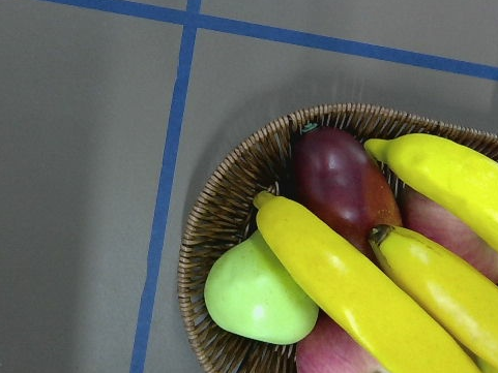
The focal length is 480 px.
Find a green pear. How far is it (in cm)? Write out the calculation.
Location: (255, 301)
Opposite edges: (221, 257), (289, 344)
Size in the image = sqrt((289 - 221)^2 + (344 - 257)^2) = 110 px
Actual size ≈ 6.8 cm
Distance from the camera = focal length * actual size / size in the image = 480 * 6.8 / 110 = 29.7 cm
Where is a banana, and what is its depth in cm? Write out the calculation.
Location: (381, 316)
Opposite edges: (341, 327), (387, 277)
Size in the image = sqrt((387 - 341)^2 + (327 - 277)^2) = 68 px
Actual size ≈ 3.6 cm
Distance from the camera = focal length * actual size / size in the image = 480 * 3.6 / 68 = 25.4 cm
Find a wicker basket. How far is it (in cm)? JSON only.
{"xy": [238, 363], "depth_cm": 34.0}
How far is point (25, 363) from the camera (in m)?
0.352
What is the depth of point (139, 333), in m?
0.358
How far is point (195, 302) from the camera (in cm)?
32.4
